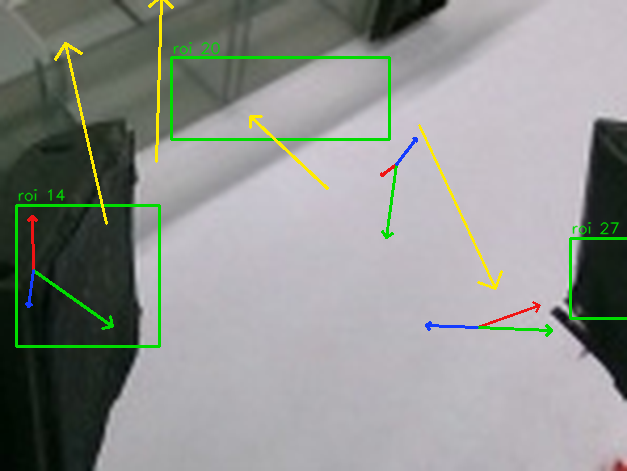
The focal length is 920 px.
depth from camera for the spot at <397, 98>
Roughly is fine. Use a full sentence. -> In camera coordinates, the spot at <397, 98> has a depth of 0.24 m.
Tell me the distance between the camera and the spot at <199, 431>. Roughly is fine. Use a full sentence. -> The image puts the spot at <199, 431> at a depth of 0.18 m.
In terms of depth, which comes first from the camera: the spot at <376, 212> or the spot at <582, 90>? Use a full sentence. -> Between the spot at <582, 90> and the spot at <376, 212>, the nearer to the camera turns out to be the spot at <376, 212>.
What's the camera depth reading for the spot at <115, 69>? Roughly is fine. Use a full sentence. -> The distance between the lens and the spot at <115, 69> is 0.18 m.
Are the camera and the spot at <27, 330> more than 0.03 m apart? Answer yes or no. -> Yes.
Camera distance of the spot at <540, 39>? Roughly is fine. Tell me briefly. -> The scene depth at the spot at <540, 39> is 0.26 m.
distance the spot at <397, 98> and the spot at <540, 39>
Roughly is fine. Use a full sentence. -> The direct distance between the spot at <397, 98> and the spot at <540, 39> works out to 0.05 m.
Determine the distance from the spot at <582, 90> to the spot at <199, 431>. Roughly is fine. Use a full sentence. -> The straight-line distance between the spot at <582, 90> and the spot at <199, 431> is 0.15 m.
